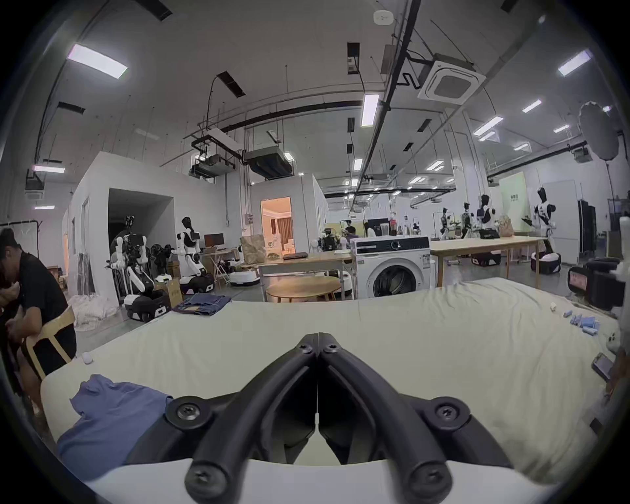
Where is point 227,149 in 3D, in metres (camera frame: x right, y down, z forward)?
(-2.417, -2.837, 4.292)

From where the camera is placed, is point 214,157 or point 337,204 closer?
point 214,157

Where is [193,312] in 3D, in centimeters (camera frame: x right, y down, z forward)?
(-60.3, 29.5, 76.7)

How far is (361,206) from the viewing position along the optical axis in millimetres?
7938

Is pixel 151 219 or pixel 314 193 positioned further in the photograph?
pixel 314 193

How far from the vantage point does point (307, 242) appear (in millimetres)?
6290

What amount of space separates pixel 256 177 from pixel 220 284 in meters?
4.317

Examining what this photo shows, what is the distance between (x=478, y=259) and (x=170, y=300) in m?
5.810

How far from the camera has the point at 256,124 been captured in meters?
5.200

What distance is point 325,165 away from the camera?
8.252 metres

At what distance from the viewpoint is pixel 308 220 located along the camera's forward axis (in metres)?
6.237

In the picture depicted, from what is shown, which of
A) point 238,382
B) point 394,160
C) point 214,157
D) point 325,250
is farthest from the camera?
point 394,160

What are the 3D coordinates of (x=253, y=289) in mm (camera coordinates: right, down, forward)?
(-1181, 712, 3428)

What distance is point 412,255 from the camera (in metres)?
1.253

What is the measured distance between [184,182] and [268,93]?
3.281m

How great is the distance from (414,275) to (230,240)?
5750mm

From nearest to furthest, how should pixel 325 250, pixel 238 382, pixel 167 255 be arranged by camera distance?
pixel 238 382 → pixel 325 250 → pixel 167 255

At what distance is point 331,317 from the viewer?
73.3cm

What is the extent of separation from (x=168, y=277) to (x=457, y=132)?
8.911 meters

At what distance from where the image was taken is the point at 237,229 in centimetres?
575.7

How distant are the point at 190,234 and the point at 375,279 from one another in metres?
3.391

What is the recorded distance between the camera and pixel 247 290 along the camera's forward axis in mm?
3357

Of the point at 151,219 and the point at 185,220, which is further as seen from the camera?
the point at 151,219
